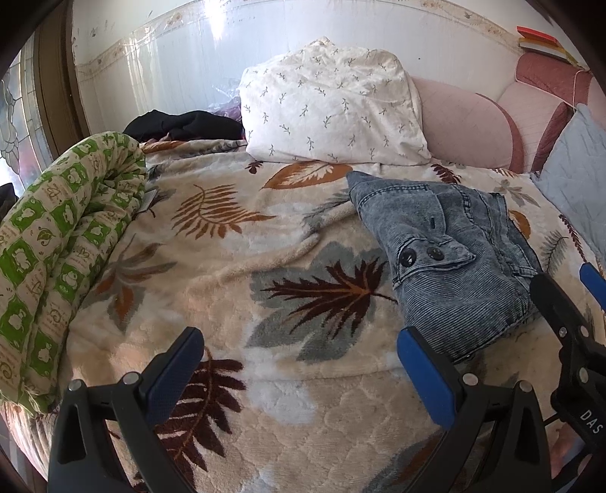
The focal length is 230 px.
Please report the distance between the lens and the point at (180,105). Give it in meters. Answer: 0.636 m
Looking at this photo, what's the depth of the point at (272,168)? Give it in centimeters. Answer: 40.9 cm
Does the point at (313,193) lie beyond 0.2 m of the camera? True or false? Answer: True
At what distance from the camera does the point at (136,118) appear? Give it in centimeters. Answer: 49.3 cm
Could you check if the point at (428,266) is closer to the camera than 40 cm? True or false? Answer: True
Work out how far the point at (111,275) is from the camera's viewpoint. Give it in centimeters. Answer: 22.0 cm
